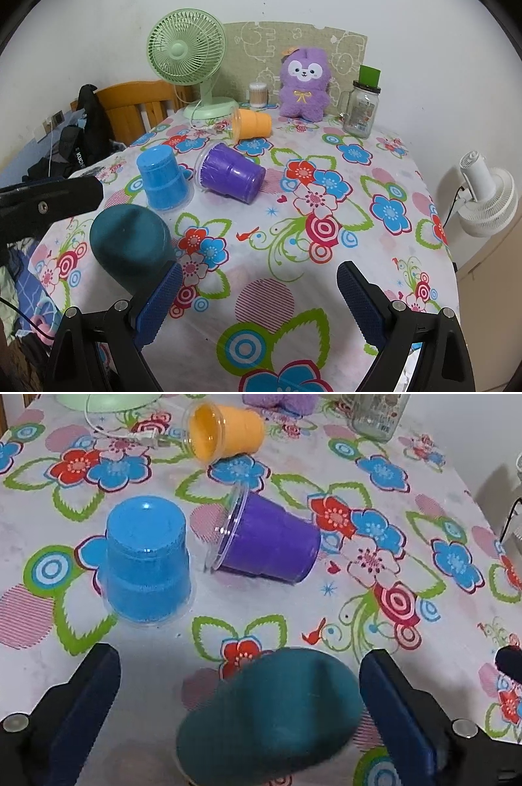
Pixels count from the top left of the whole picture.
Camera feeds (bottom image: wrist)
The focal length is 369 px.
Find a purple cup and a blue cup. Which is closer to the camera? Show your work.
Purple cup: at (267, 540), depth ≈ 28.4 cm
Blue cup: at (147, 561), depth ≈ 23.1 cm
Depths: 23.1 < 28.4
Answer: blue cup
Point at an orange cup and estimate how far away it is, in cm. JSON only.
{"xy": [228, 430], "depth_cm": 38.9}
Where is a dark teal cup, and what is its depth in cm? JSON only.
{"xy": [270, 717], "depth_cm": 13.1}
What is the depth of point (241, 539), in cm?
28.0
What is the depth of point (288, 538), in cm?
29.0
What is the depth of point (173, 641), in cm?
27.1
